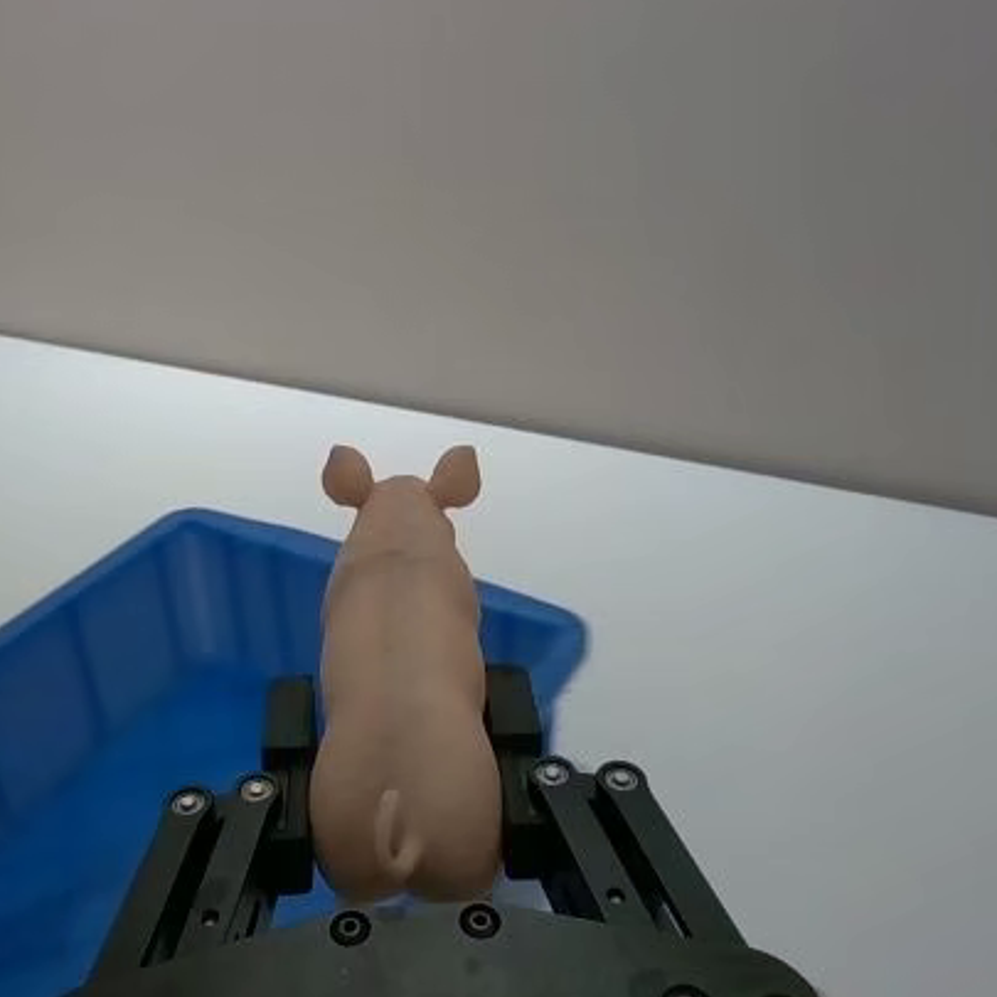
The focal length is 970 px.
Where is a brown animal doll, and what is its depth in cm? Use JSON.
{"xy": [404, 788], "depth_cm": 13.6}
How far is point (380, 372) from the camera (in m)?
0.65
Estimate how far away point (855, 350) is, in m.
0.49
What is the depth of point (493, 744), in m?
0.15
